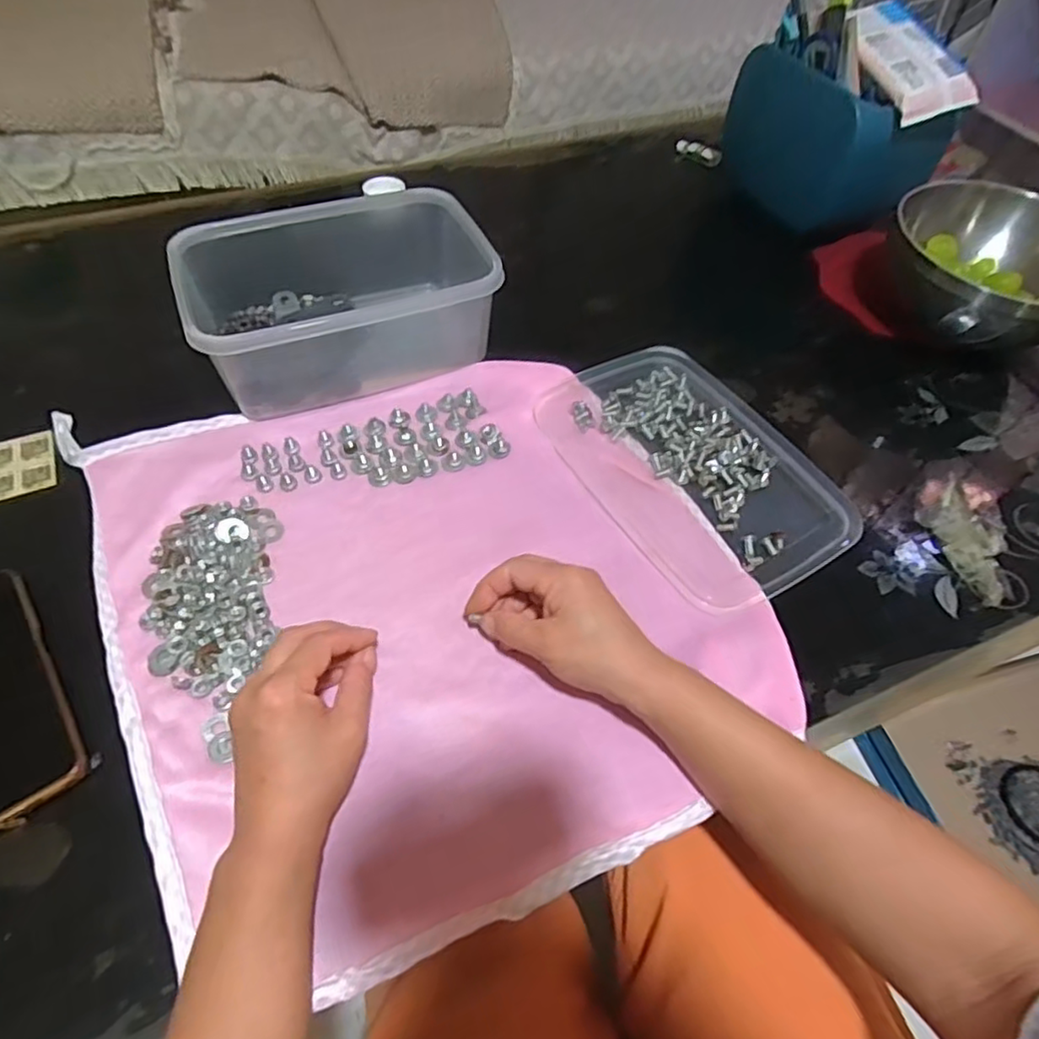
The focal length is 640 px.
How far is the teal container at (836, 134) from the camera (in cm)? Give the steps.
Edges: (730, 97), (930, 178)
True size ≈ 23.1 cm
Size in the image = √((930 − 730)² + (178 − 97)²) = 216 px
Depth = focal length × true size ÷ size in the image = 640 × 23.1 ÷ 216 = 68.4 cm
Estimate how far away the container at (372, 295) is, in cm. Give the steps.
Edges: (183, 333), (504, 269)
True size ≈ 28.5 cm
Size in the image = √((504 − 183)² + (333 − 269)²) = 327 px
Depth = focal length × true size ÷ size in the image = 640 × 28.5 ÷ 327 = 55.8 cm
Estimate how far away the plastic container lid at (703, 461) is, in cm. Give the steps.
Edges: (603, 363), (829, 564)
True size ≈ 24.2 cm
Size in the image = √((829 − 603)² + (564 − 363)²) = 302 px
Depth = focal length × true size ÷ size in the image = 640 × 24.2 ÷ 302 = 51.3 cm
